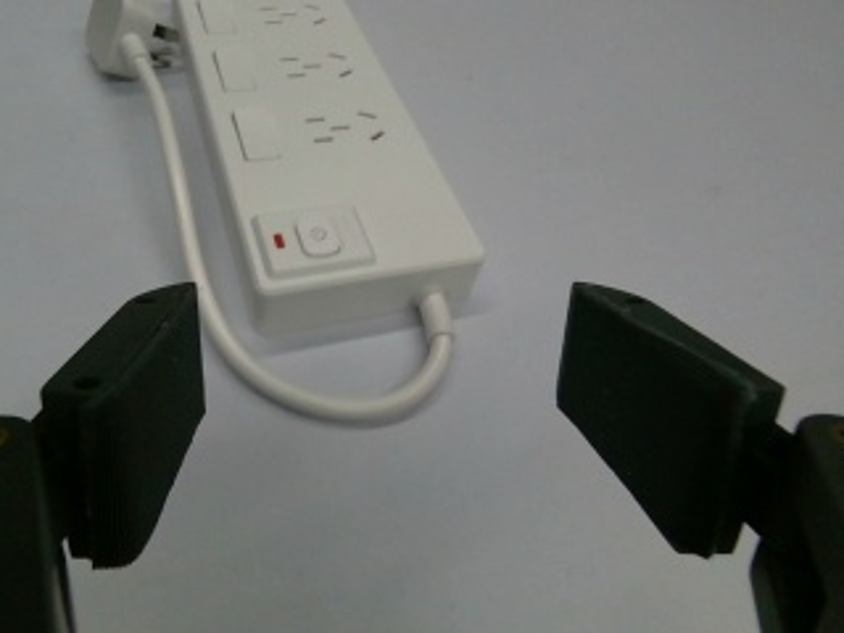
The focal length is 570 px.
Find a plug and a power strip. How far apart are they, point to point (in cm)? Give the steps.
Plug: at (162, 35), depth ≈ 27.4 cm
Power strip: at (354, 230), depth ≈ 20.5 cm
Offset across the image ≈ 13.9 cm
Depth offset = 27.4 − 20.5 = 6.9 cm
Distance = √(offset across the image² + depth offset²) = √(13.9² + 6.9²) = 15.5 cm
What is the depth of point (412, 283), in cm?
20.6
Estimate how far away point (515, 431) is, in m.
0.20
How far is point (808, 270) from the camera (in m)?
0.27
